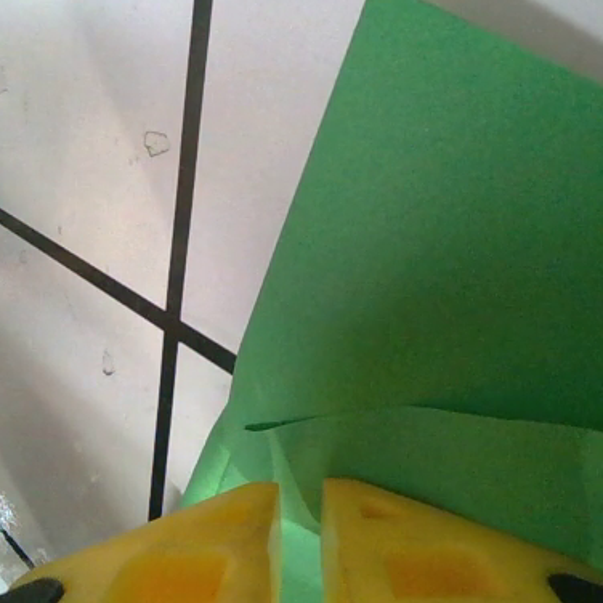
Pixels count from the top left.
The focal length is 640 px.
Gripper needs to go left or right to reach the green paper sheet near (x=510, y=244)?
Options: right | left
right

